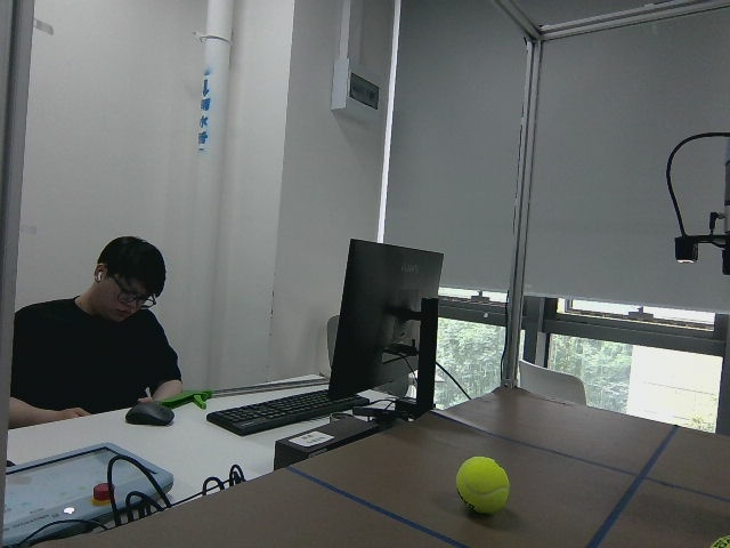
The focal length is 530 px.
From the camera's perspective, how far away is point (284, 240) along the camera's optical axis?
2486 millimetres

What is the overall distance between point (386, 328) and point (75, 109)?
1838mm

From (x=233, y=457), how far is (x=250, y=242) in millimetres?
1602

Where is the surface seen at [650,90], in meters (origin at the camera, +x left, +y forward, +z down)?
(-1.302, 2.408, -0.845)

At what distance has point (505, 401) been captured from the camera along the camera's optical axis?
48.87 inches

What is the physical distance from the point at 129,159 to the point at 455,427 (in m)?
2.059

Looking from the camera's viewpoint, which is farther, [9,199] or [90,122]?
[90,122]

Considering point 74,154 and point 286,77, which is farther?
point 286,77

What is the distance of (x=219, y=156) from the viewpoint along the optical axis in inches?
103.02

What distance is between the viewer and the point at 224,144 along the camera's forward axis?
264.2 cm

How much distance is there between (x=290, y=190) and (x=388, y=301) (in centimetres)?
145.8

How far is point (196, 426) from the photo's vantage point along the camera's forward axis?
120.5 cm

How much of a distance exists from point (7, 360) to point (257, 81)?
235.3 centimetres

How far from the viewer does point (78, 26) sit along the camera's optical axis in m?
2.226

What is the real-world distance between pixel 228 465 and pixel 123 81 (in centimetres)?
203.7

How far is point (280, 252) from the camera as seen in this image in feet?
8.073

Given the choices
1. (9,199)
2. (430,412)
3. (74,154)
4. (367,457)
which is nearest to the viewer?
(9,199)

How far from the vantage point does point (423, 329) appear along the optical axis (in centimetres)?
119.8

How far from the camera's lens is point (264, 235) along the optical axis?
2488 millimetres

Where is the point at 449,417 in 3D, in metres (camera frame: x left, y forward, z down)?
(-0.173, 1.080, 0.288)

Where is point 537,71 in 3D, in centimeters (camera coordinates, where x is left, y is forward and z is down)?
(-44.6, 136.9, -52.9)

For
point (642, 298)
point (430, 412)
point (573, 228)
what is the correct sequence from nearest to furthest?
point (430, 412) < point (642, 298) < point (573, 228)

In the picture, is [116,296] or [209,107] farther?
[209,107]
